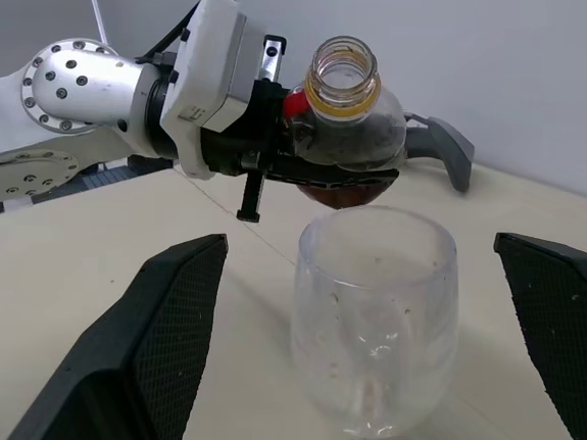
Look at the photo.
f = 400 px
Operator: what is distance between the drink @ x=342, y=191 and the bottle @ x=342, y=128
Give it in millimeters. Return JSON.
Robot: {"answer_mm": 57}
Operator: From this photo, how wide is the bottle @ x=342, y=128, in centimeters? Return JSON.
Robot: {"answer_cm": 5.2}
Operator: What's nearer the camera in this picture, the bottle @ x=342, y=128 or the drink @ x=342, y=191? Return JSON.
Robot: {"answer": "bottle"}
